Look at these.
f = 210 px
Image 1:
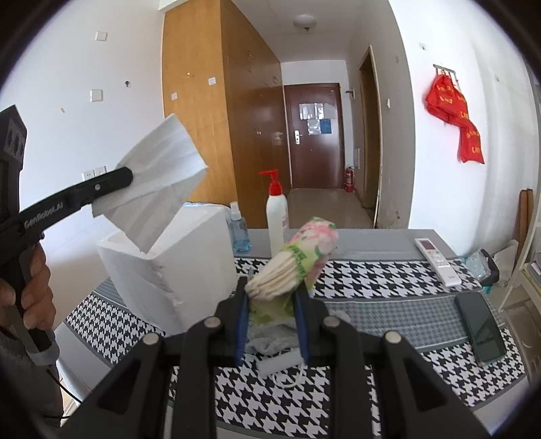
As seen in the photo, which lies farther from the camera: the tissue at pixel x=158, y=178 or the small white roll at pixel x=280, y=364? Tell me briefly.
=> Farther: the small white roll
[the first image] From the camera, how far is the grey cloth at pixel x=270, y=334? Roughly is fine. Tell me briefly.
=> 28 centimeters or so.
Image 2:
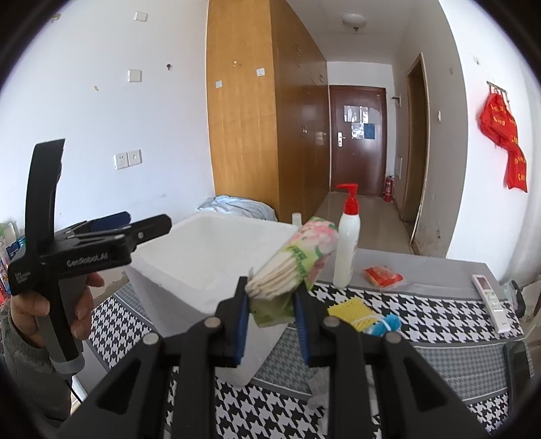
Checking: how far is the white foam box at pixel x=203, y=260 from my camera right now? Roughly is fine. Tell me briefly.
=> About 34 centimeters from the camera.
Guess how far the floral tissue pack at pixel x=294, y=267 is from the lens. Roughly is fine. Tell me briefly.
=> About 11 centimeters from the camera.
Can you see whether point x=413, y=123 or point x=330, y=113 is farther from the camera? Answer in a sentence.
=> Point x=330, y=113 is deeper.
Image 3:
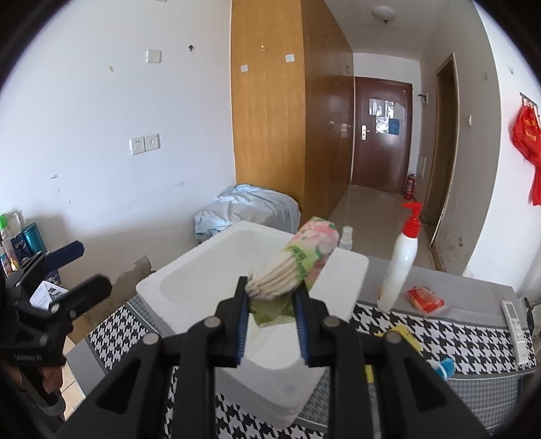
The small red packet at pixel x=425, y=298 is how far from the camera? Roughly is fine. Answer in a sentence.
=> It's 30 centimeters away.
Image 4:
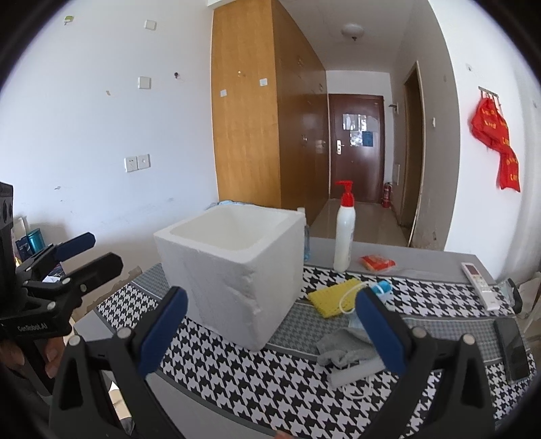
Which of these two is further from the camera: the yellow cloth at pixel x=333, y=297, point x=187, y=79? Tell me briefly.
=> Farther: point x=187, y=79
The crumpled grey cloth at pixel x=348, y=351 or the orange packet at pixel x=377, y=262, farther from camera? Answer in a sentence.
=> That's the orange packet.
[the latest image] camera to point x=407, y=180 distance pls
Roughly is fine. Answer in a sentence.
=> I'd estimate 224 centimeters.
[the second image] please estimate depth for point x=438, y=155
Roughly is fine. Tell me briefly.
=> 120 centimeters, roughly.
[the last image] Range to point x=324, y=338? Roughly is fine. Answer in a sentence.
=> It's roughly 27 centimeters from the lens.
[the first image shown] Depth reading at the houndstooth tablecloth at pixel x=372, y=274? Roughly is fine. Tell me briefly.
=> Roughly 38 centimeters from the viewpoint.
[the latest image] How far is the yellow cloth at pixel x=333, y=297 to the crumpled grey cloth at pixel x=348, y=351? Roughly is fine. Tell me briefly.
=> Straight line: 12 centimeters.
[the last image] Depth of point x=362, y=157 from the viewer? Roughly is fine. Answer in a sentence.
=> Point x=362, y=157 sits about 335 centimeters away.
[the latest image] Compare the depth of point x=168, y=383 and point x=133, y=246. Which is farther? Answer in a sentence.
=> It's point x=133, y=246.
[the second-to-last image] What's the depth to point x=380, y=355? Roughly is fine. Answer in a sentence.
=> Point x=380, y=355 sits about 6 centimeters away.
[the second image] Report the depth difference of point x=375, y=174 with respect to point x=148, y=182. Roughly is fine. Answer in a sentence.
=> Point x=375, y=174 sits 223 centimeters further back.
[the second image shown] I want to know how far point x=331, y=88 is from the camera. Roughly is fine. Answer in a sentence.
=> I'd estimate 297 centimeters.
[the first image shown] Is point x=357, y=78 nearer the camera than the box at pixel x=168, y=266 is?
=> No
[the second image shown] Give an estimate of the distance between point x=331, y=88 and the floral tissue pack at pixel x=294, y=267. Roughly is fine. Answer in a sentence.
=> I get 397 centimeters.
